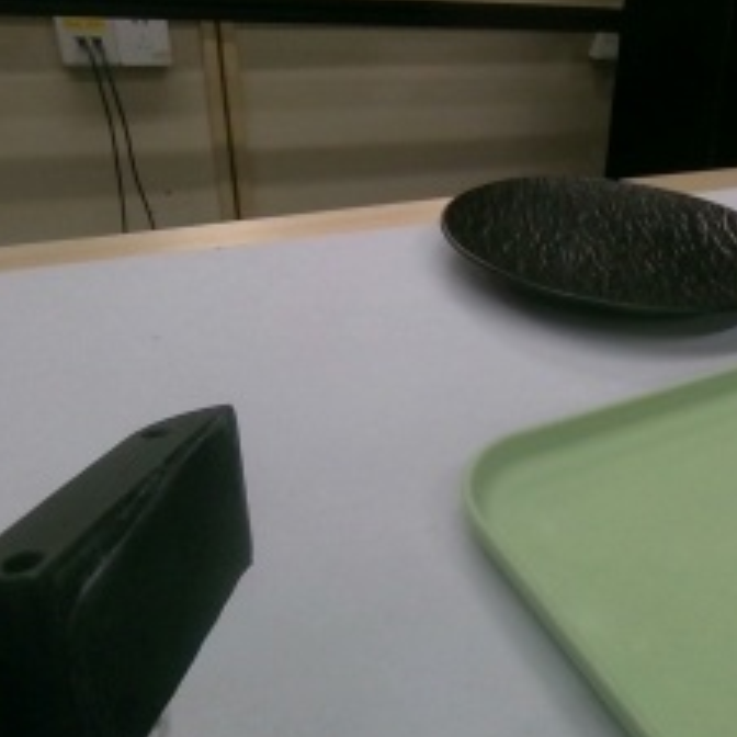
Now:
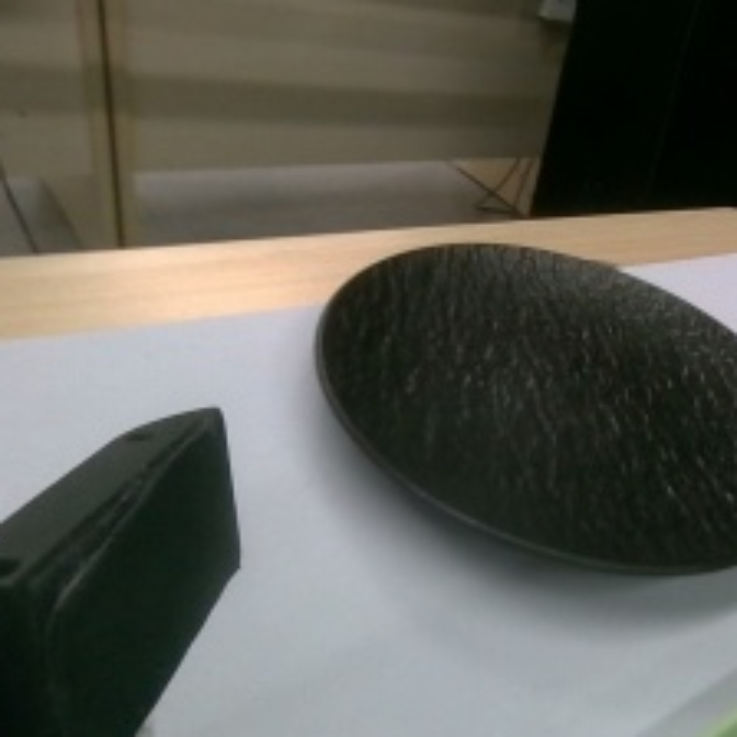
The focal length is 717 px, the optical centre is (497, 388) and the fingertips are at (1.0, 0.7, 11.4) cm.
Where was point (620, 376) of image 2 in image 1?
[655, 245]
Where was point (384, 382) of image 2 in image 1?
[488, 245]
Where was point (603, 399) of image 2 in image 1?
[642, 256]
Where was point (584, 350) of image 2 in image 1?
[627, 233]
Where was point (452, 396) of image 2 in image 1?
[534, 255]
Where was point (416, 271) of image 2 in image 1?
[502, 193]
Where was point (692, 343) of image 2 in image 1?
[711, 225]
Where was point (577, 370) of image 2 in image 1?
[622, 243]
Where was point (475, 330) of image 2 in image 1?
[547, 225]
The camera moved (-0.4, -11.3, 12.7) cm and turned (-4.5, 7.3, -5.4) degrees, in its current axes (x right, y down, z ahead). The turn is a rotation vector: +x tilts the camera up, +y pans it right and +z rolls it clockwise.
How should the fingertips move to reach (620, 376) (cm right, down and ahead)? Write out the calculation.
Same point in image 1: (655, 245)
Lens distortion: small
With the camera's turn undone = (655, 245) rotated by (4.5, -7.3, 5.4) degrees = (579, 200)
Parallax in y = 200 - 376 = -176 px
Pixels from centre = 200 - 388 = -188 px
Depth = (focal length * move down - pixels from centre * move ahead) / parallax = (717 * (-11.3) - (-188) * 12.7) / (-176) = (-8102.1 - (-2387.6)) / (-176) = -5714.5 / (-176) = 32.5 cm
Right of the camera = (x - centre x) * depth / focal length = (620 - 497) * 32.5 / 717 = 5.6 cm
Down from the camera = (y - centre y) * depth / focal length = (376 - 388) * 32.5 / 717 = -0.5 cm
From the fingertips = (right, down, depth) - fingertips = (5.6, -0.5, 32.5) - (1.0, 0.7, 11.4) = (4.6, -1.2, 21.1) cm
Is that point where the fingertips would close? no
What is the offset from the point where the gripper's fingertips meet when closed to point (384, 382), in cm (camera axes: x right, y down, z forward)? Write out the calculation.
Same point in image 1: (488, 245)
Lens distortion: small
With the camera's turn undone = (488, 245) rotated by (4.5, -7.3, 5.4) degrees = (412, 179)
Parallax in y = 179 - 382 = -203 px
Pixels from centre = 179 - 388 = -209 px
Depth = (focal length * move down - pixels from centre * move ahead) / parallax = (717 * (-11.3) - (-209) * 12.7) / (-203) = (-8102.1 - (-2654.3)) / (-203) = -5447.8 / (-203) = 26.8 cm
Right of the camera = (x - centre x) * depth / focal length = (384 - 497) * 26.8 / 717 = -4.2 cm
Down from the camera = (y - centre y) * depth / focal length = (382 - 388) * 26.8 / 717 = -0.2 cm
From the fingertips = (right, down, depth) - fingertips = (-4.2, -0.2, 26.8) - (1.0, 0.7, 11.4) = (-5.2, -0.9, 15.4) cm
Is that point where the fingertips would close? no
